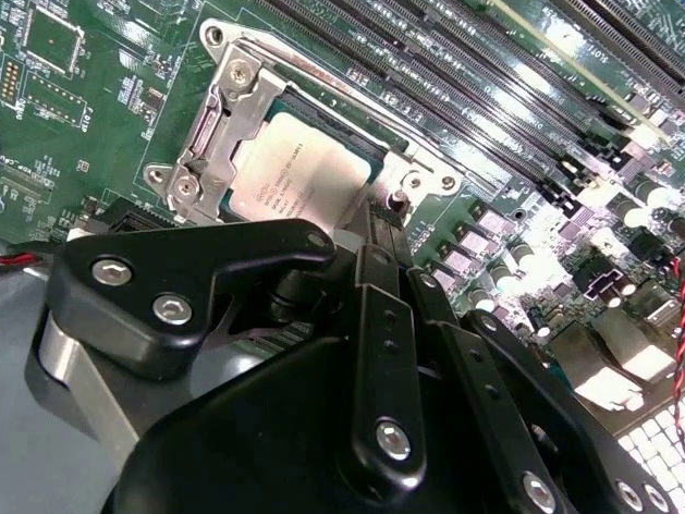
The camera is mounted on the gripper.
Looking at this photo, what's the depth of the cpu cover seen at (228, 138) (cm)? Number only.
14.6
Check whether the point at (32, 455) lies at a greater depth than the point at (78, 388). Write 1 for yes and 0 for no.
1
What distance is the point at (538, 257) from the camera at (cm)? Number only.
17.6
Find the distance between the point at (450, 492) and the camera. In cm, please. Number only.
6.8
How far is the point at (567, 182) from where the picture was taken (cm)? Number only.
15.1
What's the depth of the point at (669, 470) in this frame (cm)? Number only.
15.8
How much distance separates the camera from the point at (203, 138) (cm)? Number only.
14.8
